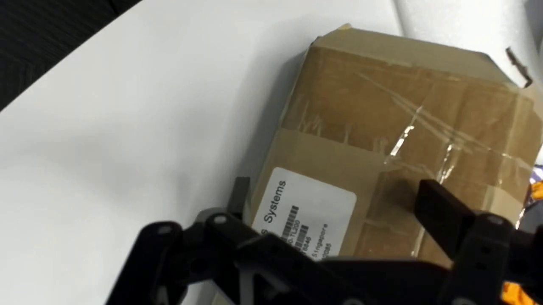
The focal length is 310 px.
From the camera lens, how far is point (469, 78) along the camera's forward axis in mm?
168

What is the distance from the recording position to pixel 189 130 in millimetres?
232

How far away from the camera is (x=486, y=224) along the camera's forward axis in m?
0.112

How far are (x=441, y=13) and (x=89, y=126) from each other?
293mm

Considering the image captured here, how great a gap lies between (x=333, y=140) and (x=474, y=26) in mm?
195

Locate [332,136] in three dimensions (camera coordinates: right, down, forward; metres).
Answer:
(0.034, -0.010, 0.179)

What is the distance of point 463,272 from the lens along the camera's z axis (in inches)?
3.16

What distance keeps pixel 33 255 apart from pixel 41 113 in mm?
96

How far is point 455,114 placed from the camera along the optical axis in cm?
16.6

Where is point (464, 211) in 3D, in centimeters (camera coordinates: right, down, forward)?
(7.7, 2.3, 12.5)

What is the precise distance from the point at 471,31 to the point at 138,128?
284 millimetres

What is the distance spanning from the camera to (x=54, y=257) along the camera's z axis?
0.210 m

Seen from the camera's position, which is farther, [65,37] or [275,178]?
[65,37]

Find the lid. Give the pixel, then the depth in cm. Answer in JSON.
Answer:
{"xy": [403, 109], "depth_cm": 17.2}

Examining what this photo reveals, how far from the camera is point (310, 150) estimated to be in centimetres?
18.0

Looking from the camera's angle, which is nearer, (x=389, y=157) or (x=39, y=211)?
(x=389, y=157)

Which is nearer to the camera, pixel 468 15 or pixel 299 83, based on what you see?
pixel 299 83

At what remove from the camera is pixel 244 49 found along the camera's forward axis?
9.54 inches
